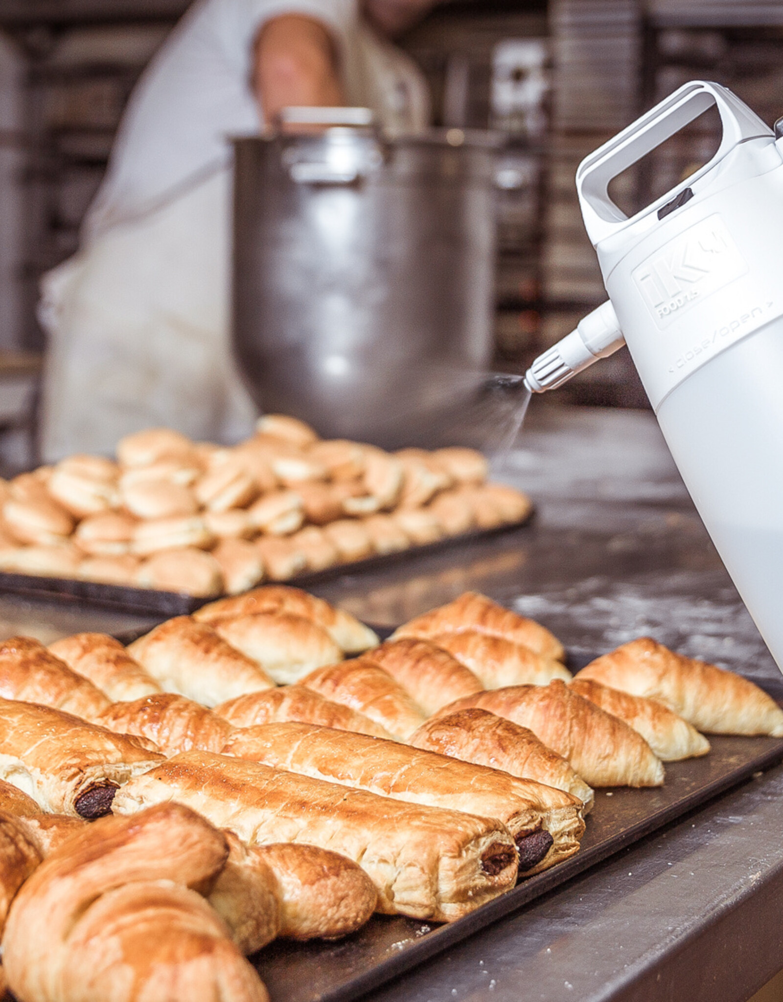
What's the distance from my viewpoint to the pot handle at (332, 145)? 199.6 cm or so.
Is the sprayer handle at (653, 138) less than 200 cm out from the lens? Reply YES or NO. YES.
the depth at the spray nozzle at (577, 350)? Close to 113.4 cm.
Can you tell how far the spot at (699, 296) is from the camera? The camera is 104.9 cm from the spot at (699, 296).
Based on this photo, what's the distance between the spray nozzle at (577, 350) and the pot handle at (332, 145)? approx 93.3 cm
From the camera's viewpoint, is the stainless steel pot at (363, 275) closer in than the spot at (379, 707)? Reply YES or NO. NO.
